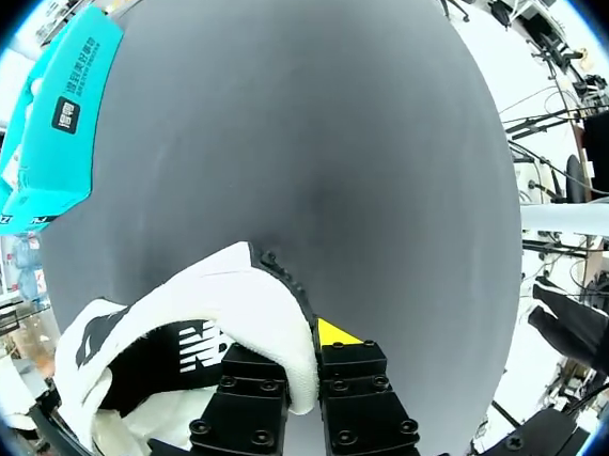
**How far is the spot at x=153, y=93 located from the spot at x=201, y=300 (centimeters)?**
32.7cm

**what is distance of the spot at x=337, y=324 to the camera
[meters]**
0.246m

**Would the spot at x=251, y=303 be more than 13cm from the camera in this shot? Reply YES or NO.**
NO

